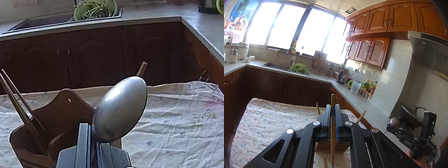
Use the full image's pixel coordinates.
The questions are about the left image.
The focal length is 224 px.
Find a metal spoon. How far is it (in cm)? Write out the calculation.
Position in the image: (121, 110)
Edges: (93, 137), (146, 84)
Span in the image = √((146 − 93)² + (137 − 84)²) = 75 px
Physical span ≈ 3.5 cm
Distance from the camera = focal length × physical span ÷ span in the image = 224 × 3.5 ÷ 75 = 10.5 cm
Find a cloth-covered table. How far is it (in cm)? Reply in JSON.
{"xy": [187, 149], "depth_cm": 39.2}
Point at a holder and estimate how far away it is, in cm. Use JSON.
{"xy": [49, 128], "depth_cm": 34.5}
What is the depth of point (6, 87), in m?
0.322
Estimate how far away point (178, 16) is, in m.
1.163
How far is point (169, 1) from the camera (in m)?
1.529
